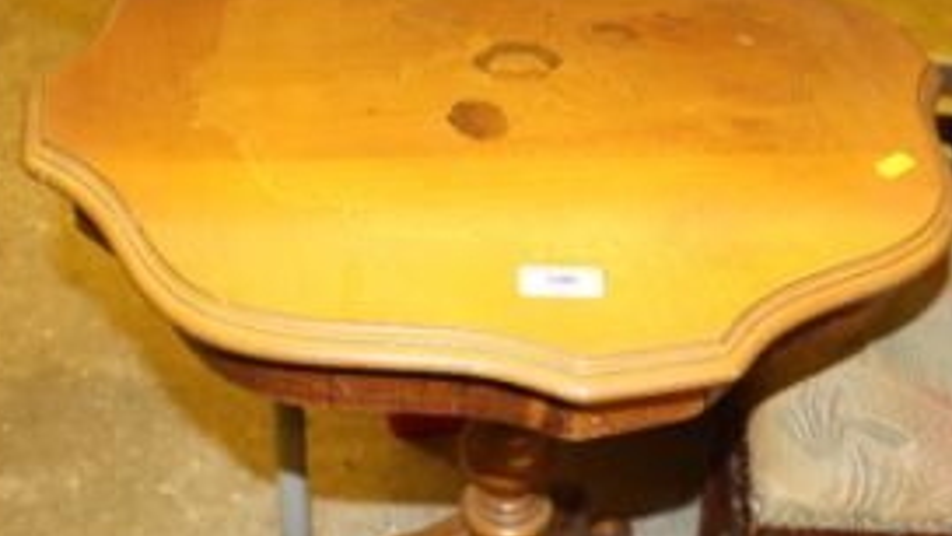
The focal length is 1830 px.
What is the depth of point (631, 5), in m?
1.314
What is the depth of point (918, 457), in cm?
126.8
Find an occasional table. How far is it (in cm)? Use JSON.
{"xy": [495, 215], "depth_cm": 111.1}
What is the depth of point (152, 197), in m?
1.091
